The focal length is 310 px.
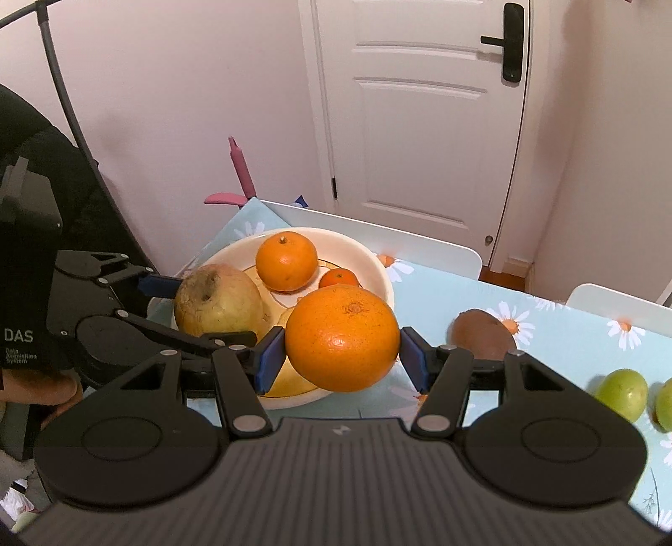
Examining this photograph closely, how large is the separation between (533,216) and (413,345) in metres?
1.215

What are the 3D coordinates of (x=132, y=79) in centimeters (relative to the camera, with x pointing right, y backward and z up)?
(-47.8, -51.4, 41.7)

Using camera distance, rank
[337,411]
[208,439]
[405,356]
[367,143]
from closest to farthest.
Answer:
[208,439]
[405,356]
[337,411]
[367,143]

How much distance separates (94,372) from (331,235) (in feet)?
0.835

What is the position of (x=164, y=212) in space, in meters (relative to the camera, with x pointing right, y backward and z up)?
(-0.468, -0.734, 0.126)

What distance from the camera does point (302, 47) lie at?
3.308 feet

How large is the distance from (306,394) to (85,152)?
47.5cm

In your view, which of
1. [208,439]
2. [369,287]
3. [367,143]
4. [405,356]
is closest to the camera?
[208,439]

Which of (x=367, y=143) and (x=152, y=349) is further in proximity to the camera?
(x=367, y=143)

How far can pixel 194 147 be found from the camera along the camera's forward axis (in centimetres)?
76.0

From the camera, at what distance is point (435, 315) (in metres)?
0.279

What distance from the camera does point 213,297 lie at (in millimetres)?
209

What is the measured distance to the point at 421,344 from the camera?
0.368 ft

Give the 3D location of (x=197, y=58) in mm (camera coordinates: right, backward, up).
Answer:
(-384, -648, 543)

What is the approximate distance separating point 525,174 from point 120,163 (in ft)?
4.113

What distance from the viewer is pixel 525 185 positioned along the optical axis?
3.266 feet

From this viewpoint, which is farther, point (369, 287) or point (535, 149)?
point (535, 149)

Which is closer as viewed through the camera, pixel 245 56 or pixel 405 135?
pixel 245 56

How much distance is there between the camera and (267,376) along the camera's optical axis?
10.4 centimetres

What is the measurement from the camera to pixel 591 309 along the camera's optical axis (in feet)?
0.805

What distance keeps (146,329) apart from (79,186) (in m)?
0.464

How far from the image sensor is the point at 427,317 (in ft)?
0.916

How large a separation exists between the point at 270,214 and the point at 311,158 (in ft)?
3.335
